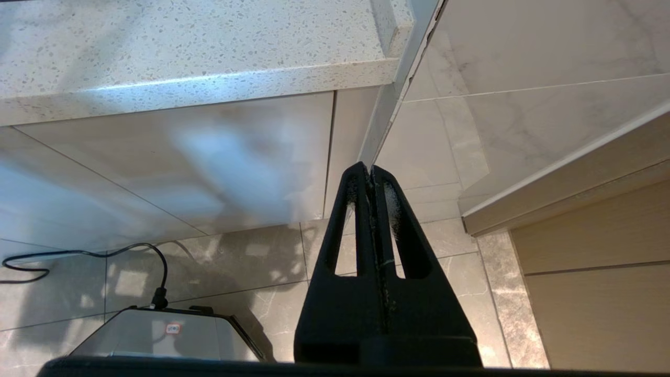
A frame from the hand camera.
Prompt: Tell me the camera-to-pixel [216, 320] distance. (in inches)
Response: 34.3 inches

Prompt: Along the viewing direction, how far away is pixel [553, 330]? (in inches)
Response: 44.3 inches

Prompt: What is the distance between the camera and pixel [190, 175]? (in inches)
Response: 22.2 inches

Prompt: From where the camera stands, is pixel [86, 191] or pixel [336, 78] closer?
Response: pixel [336, 78]

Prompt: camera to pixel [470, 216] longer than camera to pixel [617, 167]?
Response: yes

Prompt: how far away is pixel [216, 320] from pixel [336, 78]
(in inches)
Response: 30.5 inches

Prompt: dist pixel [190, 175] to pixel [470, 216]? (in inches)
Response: 36.0 inches

